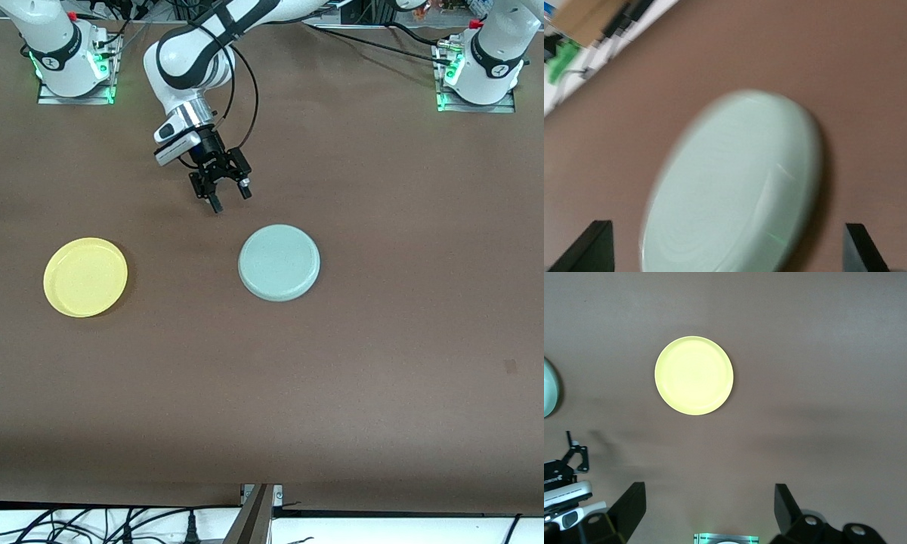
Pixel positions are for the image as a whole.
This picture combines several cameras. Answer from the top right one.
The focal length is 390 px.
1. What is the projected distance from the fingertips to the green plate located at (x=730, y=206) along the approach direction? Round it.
Roughly 9cm.
